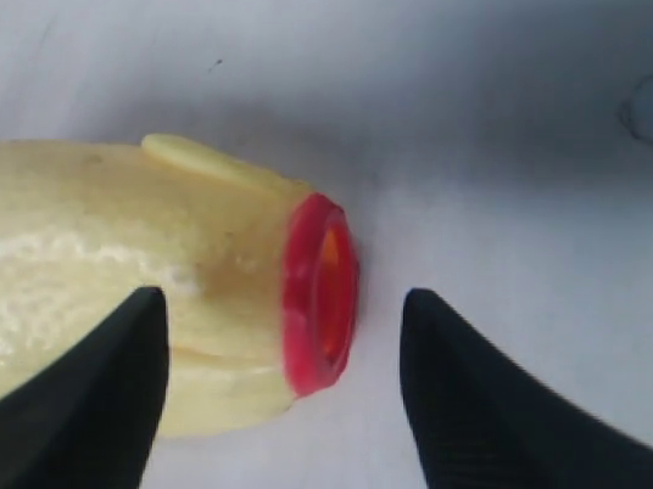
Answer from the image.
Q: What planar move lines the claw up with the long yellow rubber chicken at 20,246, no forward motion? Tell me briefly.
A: Correction is 0.07 m left and 0.00 m up.
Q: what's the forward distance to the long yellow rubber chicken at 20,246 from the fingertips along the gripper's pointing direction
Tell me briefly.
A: Something like 0.03 m.
